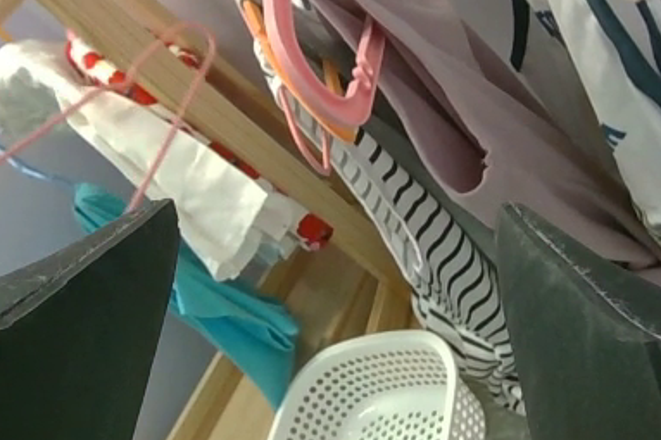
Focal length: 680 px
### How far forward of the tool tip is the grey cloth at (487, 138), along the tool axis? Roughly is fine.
20 cm from the fingertips.

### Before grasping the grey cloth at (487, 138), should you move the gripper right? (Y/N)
Y

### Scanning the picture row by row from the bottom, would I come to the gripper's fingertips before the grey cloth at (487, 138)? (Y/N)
Y.

